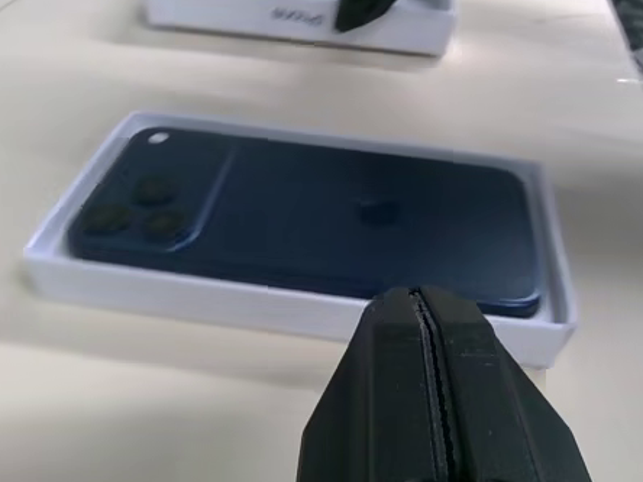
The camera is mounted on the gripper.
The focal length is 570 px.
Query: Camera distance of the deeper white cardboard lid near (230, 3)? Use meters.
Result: The deeper white cardboard lid near (230, 3) sits 0.329 m from the camera.
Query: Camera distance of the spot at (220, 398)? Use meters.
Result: The spot at (220, 398) sits 0.166 m from the camera.
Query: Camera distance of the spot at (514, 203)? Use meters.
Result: The spot at (514, 203) sits 0.210 m from the camera.
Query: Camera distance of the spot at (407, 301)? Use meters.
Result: The spot at (407, 301) sits 0.086 m from the camera.
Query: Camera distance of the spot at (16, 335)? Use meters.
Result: The spot at (16, 335) sits 0.178 m from the camera.
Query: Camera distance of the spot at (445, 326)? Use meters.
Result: The spot at (445, 326) sits 0.075 m from the camera.
